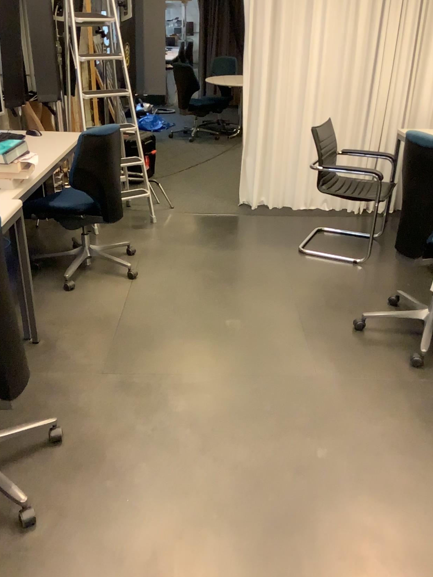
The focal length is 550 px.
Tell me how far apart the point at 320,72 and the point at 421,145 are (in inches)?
84.6

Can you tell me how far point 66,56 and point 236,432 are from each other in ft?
9.86

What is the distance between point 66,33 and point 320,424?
3.17 metres

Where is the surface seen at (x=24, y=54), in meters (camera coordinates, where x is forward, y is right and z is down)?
(3.72, -1.30, -1.59)

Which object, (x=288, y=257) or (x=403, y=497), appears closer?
(x=403, y=497)

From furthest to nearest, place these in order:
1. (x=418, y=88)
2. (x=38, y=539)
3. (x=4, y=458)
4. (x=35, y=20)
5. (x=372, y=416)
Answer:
(x=418, y=88)
(x=35, y=20)
(x=372, y=416)
(x=4, y=458)
(x=38, y=539)

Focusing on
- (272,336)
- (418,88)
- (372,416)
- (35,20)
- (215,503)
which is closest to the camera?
(215,503)

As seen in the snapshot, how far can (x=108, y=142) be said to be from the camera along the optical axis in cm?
312

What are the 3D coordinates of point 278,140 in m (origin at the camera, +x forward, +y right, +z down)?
(4.50, 0.50, -1.21)

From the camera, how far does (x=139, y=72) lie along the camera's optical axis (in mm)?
4086

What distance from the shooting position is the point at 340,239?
13.5 feet

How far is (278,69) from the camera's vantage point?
4.26 m

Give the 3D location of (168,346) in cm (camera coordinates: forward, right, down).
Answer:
(275, -24, 29)

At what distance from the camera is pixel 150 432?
2177 mm

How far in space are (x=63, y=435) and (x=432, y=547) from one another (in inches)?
52.7

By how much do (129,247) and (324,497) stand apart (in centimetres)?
242

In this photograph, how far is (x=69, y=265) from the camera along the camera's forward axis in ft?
11.0

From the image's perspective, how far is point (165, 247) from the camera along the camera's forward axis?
3904mm

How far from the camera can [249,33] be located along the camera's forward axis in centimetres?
416

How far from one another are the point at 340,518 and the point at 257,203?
3.26 m

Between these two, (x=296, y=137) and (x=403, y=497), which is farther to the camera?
(x=296, y=137)

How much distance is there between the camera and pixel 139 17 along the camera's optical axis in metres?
3.98

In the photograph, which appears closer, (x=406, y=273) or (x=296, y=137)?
(x=406, y=273)
